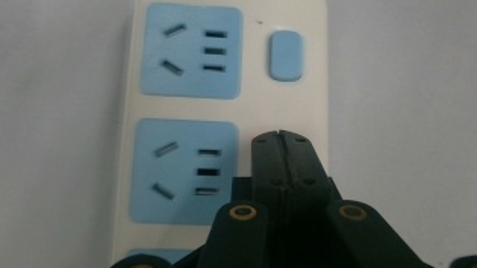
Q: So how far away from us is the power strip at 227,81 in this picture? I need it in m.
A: 0.117m
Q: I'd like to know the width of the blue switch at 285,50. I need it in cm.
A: 1.2cm
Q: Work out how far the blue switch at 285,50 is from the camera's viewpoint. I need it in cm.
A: 11.9cm
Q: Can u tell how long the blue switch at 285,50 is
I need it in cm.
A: 1.9cm
